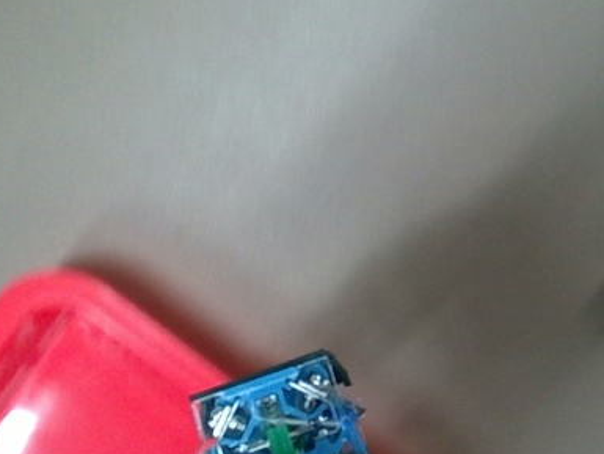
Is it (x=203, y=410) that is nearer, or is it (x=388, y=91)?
(x=203, y=410)

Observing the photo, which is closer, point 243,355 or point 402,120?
point 402,120

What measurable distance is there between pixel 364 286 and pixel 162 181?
10.1 cm

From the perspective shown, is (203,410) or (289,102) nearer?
(203,410)

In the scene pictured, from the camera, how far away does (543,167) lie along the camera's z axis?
254 millimetres

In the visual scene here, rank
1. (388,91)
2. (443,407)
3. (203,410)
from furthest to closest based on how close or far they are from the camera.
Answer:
(443,407), (388,91), (203,410)

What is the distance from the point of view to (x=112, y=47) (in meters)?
0.269

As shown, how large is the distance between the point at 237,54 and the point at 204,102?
0.024 metres

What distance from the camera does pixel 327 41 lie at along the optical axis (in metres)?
0.257

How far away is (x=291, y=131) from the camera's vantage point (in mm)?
265

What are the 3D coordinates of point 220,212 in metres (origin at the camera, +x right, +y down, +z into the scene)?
(-0.035, -0.006, 0.276)

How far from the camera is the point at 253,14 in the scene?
0.849 feet

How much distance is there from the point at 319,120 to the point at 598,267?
13.9 cm

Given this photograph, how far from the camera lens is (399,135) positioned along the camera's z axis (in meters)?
0.260

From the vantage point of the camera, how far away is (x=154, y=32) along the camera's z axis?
0.266 m

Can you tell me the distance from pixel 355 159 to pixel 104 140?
109 mm

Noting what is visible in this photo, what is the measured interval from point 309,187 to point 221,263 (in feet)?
0.174

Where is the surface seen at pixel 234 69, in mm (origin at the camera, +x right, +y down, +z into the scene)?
(-27, -64, 264)

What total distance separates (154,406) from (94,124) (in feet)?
0.436

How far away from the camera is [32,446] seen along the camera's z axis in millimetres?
309

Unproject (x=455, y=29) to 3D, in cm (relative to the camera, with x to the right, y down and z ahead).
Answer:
(6.2, -7.9, 24.9)

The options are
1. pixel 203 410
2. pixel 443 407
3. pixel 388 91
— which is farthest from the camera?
pixel 443 407

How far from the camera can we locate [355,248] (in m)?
0.271
